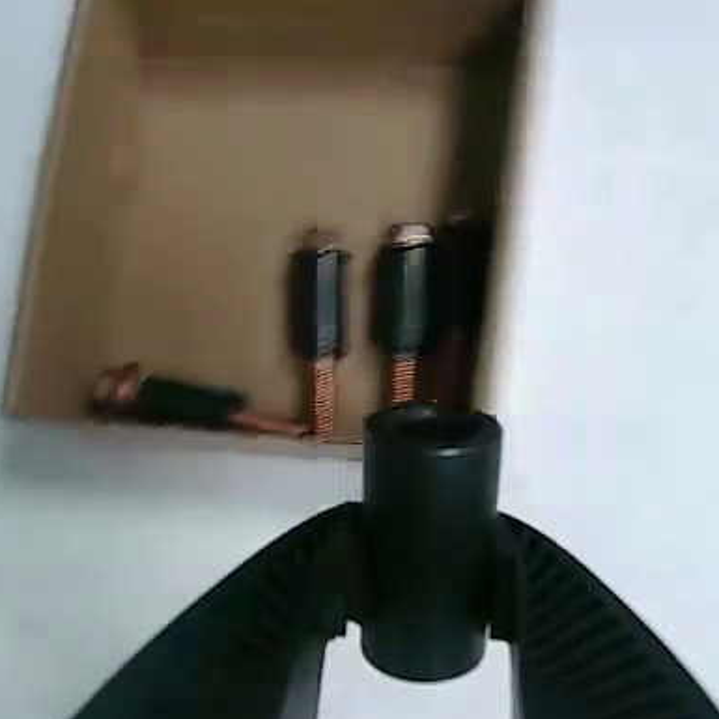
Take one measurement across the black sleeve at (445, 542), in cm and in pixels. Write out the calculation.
Real size ≈ 1.8 cm
Opposite edges: (368, 539), (497, 545)
Size in pixels = sqrt((497 - 368)^2 + (545 - 539)^2) = 129 px
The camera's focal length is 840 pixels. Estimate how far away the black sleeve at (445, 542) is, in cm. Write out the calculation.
Distance from the camera = focal length * real size / size in pixels = 840 * 1.8 / 129 = 11.7 cm
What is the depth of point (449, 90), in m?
0.316
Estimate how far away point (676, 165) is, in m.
0.308
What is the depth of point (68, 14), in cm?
33.7
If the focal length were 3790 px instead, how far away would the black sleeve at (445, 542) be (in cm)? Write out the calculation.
Distance from the camera = focal length * real size / size in pixels = 3790 * 1.8 / 129 = 52.9 cm
